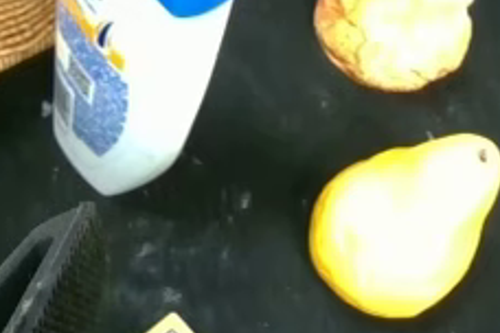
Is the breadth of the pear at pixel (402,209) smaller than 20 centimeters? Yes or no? Yes.
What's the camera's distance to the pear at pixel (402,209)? Estimated at 27.0 centimeters.
